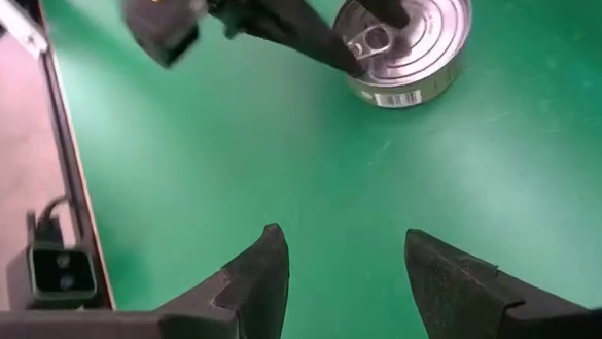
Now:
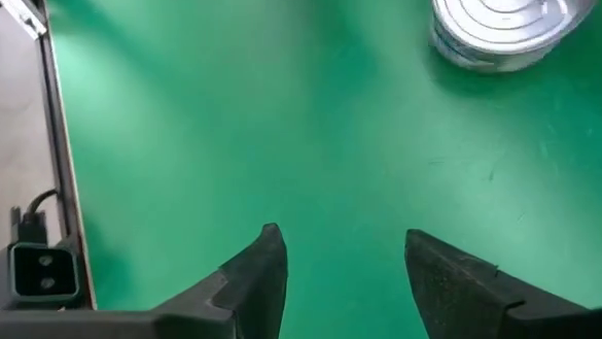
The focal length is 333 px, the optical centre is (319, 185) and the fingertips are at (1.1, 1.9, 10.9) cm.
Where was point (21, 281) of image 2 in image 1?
[41, 280]
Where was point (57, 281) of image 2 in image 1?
[75, 280]
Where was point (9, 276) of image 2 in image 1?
[30, 276]
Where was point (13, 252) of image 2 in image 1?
[32, 255]
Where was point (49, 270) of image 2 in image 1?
[67, 270]
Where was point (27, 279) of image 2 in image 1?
[46, 279]
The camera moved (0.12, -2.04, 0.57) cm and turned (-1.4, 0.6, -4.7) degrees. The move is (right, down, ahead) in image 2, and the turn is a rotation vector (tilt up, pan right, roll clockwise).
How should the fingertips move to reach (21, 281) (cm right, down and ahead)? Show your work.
Match in image 1: (41, 280)
Lens distortion: small
Without the rotation = (41, 280) rotated by (1.4, -0.6, 4.7) degrees = (30, 249)
Disparity in y = 249 − 281 = -32 px
Pixels from centre = 249 − 185 = 64 px
Depth = (focal length × move down − pixels from centre × move ahead) / disparity = (333 × (-2.04) − 64 × 0.57) / (-32) = (-679.32 − 36.48) / (-32) = -715.8 / (-32) = 22.4 cm
Right of the camera ≈ -20.3 cm
Down from the camera ≈ 6.6 cm
Offset = (right, down, depth) − fingertips = (-20.3, 6.6, 22.4) − (1.1, 1.9, 10.9) = (-21.4, 4.7, 11.5) cm
Would the fingertips close on that exact spot? no
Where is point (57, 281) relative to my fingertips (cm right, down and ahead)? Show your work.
Match in image 1: (75, 280)
Lens distortion: small
Without the rotation = (75, 280) rotated by (1.4, -0.6, 4.7) degrees = (64, 252)
Disparity in y = 252 − 281 = -29 px
Pixels from centre = 252 − 185 = 67 px
Depth = (focal length × move down − pixels from centre × move ahead) / disparity = (333 × (-2.04) − 67 × 0.57) / (-29) = (-679.32 − 38.19) / (-29) = -717.51 / (-29) = 24.7 cm
Right of the camera ≈ -19.7 cm
Down from the camera ≈ 7.3 cm
Offset = (right, down, depth) − fingertips = (-19.7, 7.3, 24.7) − (1.1, 1.9, 10.9) = (-20.8, 5.4, 13.8) cm
Would the fingertips close on that exact spot? no
